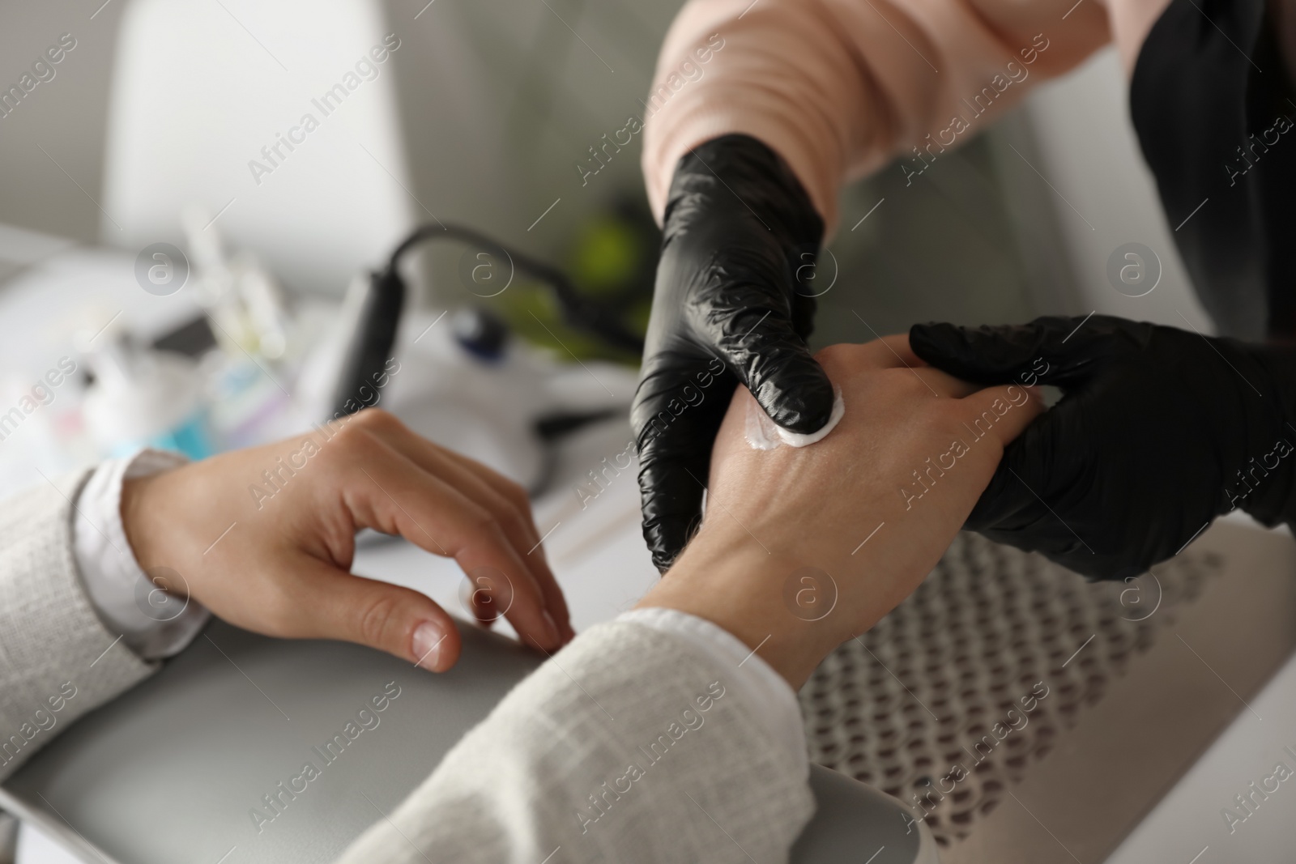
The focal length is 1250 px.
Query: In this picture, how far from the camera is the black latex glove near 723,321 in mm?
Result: The camera is 468 mm from the black latex glove near 723,321.
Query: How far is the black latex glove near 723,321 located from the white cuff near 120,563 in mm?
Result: About 252 mm apart.
